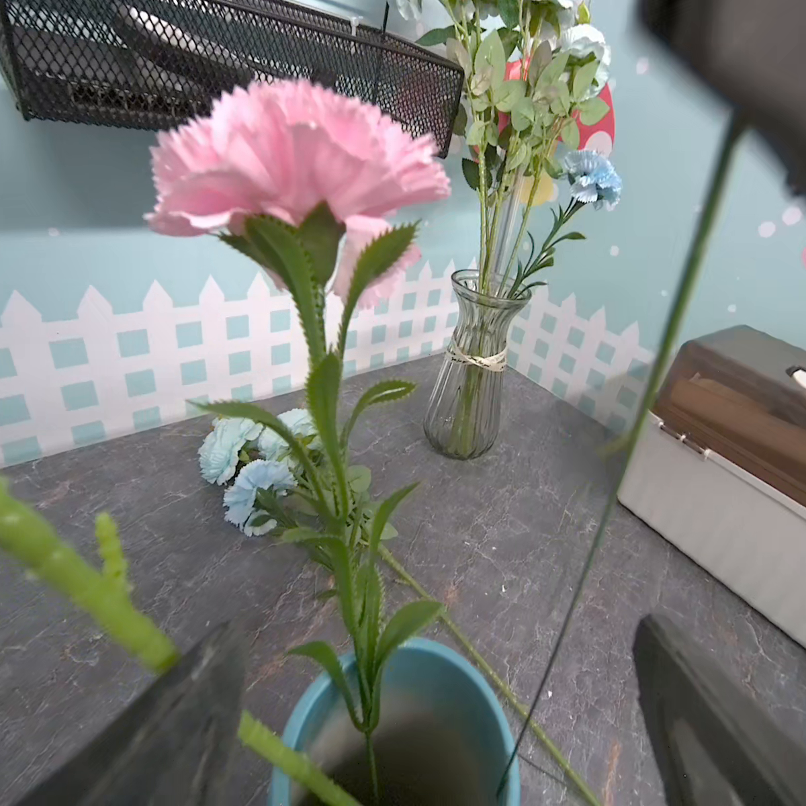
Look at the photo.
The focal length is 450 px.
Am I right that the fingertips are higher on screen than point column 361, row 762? Yes
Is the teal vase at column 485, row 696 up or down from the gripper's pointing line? Down
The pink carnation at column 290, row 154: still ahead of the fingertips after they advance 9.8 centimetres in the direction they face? No
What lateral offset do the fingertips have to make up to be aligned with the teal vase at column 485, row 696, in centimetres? 1.5 centimetres to the right
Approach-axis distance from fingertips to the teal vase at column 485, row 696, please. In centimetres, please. Around 2.7 centimetres
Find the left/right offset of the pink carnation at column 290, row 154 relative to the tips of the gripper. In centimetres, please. 3.1 centimetres to the left
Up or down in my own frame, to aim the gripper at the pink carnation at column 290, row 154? Up
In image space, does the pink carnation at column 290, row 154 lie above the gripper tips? Yes
